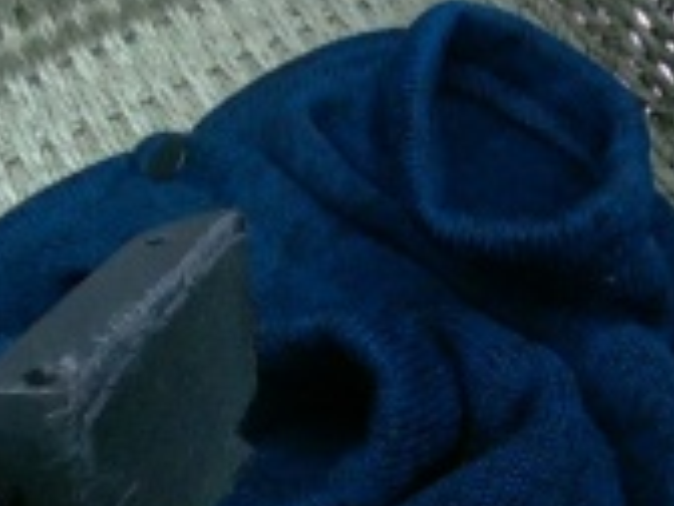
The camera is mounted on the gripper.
What's the distance to the spot at pixel x=583, y=174 from the camera position in m?
Answer: roughly 0.178 m
Please estimate how far the spot at pixel x=142, y=363 lies from the dark blue knitted garment @ x=523, y=387. I need it in m.
Answer: roughly 0.102 m
Which is closer: the spot at pixel x=158, y=495, the spot at pixel x=423, y=495?
Answer: the spot at pixel x=158, y=495
how far the spot at pixel x=286, y=395 from the spot at pixel x=423, y=495
I need it in m.
Answer: roughly 0.039 m
Relative to the camera, is the spot at pixel x=274, y=122 nearer than the dark blue knitted garment @ x=523, y=387?
Answer: nope
Distance from camera to the spot at pixel x=286, y=395 minus distance to the spot at pixel x=142, y=363: what is it in m?
Answer: roughly 0.106 m
Determine whether the spot at pixel x=459, y=355 is positioned at a distance of less than 0.3 m from the camera.
Answer: yep
